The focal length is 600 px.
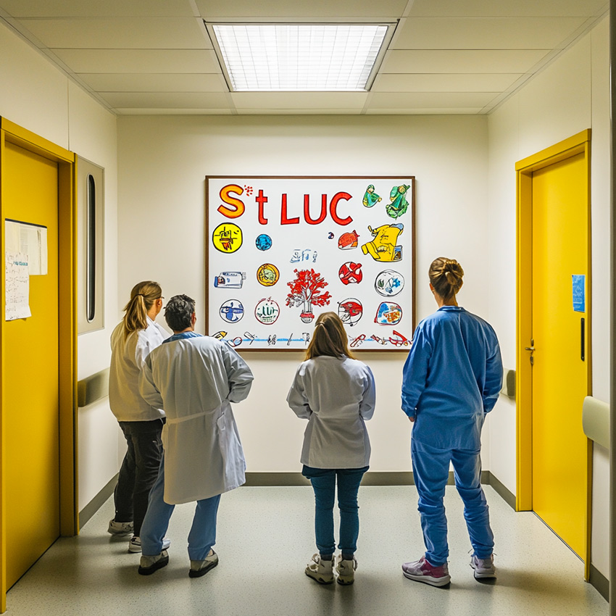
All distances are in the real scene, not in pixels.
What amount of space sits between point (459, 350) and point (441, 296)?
268mm

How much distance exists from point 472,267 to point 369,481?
5.48ft

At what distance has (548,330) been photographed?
3447 millimetres

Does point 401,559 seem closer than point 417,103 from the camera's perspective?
Yes

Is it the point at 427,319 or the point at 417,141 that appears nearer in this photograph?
the point at 427,319

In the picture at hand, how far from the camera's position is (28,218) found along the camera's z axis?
298 cm

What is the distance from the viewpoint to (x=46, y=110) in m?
3.06

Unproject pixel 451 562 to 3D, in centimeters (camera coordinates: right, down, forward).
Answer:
(73, 128, 304)

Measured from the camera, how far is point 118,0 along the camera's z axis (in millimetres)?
2436

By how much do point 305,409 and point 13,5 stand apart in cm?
211

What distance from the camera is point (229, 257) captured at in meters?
4.17

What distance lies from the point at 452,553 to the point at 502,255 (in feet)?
6.24

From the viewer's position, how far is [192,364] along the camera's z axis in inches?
109

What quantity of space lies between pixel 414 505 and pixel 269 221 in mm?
2114

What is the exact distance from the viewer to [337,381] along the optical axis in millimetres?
2730

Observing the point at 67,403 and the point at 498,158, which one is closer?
the point at 67,403

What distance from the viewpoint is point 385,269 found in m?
4.18

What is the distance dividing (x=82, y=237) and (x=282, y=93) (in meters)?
1.50

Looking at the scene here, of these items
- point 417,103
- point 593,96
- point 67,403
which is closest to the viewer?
point 593,96

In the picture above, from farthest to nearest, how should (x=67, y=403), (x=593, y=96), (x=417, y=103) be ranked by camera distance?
(x=417, y=103)
(x=67, y=403)
(x=593, y=96)

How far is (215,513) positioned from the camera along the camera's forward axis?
115 inches

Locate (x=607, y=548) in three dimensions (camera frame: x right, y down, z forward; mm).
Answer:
(1310, 1053, 2629)

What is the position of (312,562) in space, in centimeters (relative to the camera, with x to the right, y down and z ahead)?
(2, 127, 302)
